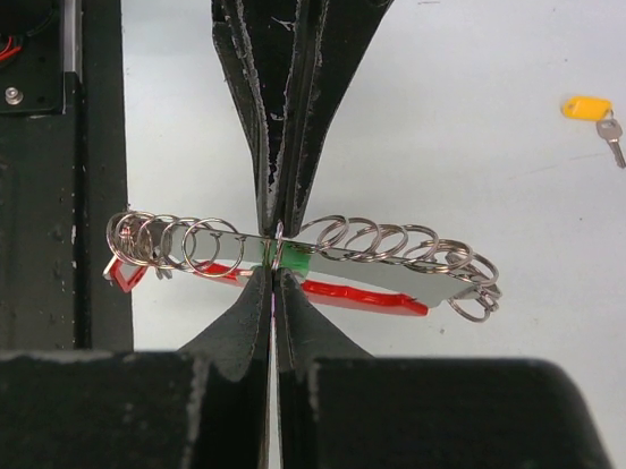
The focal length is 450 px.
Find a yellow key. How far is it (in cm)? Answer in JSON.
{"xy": [591, 109], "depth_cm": 43.7}
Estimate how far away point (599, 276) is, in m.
0.398
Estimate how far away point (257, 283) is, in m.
0.123
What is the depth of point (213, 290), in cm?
35.5
